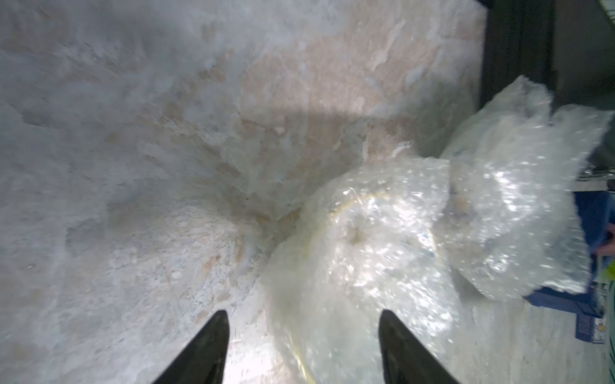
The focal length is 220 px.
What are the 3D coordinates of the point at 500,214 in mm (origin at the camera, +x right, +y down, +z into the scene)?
(151, 14, 165)

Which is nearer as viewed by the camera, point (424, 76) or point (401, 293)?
point (401, 293)

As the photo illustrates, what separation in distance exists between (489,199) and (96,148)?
0.897 feet

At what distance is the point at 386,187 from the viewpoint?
0.131m

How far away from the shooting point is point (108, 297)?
0.130 meters

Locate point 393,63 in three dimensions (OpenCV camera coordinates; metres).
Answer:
(0.093, -0.128, 0.225)

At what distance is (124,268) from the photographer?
0.439ft

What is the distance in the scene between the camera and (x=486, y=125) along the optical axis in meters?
0.179

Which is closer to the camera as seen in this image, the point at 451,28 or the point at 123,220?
the point at 123,220

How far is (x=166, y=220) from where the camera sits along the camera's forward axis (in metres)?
0.143

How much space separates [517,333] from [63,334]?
0.490 metres

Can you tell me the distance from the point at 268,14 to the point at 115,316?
229 millimetres

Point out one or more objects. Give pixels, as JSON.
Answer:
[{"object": "blue box", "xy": [592, 233]}]

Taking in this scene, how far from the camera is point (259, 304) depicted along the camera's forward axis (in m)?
0.163

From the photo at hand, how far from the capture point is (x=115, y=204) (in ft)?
0.438

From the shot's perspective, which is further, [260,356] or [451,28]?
[451,28]

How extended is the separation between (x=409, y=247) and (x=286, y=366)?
0.422 ft

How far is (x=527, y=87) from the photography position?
0.226 meters
